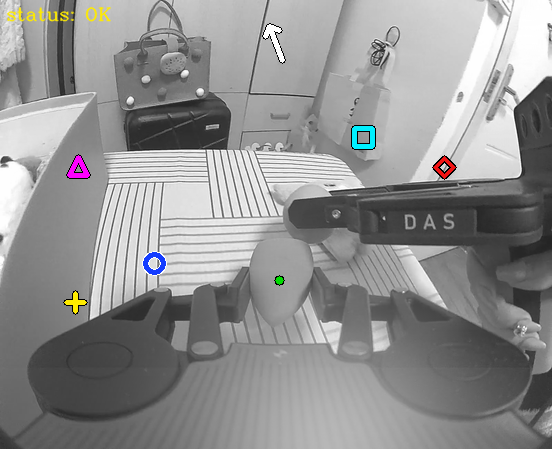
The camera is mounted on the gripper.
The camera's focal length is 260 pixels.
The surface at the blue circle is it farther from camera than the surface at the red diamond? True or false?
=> false
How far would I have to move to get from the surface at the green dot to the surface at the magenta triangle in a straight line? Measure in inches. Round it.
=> Around 7 inches.
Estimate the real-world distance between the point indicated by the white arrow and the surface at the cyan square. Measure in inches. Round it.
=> About 22 inches apart.
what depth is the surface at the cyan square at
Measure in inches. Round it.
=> It's about 33 inches away.
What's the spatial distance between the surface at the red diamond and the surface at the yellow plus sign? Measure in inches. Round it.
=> Roughly 38 inches in a straight line.
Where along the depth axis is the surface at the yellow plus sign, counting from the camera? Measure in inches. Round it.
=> Somewhere near 5 inches.
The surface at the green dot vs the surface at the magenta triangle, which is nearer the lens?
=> The surface at the green dot is closer.
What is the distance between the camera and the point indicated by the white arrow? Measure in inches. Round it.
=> 32 inches or so.
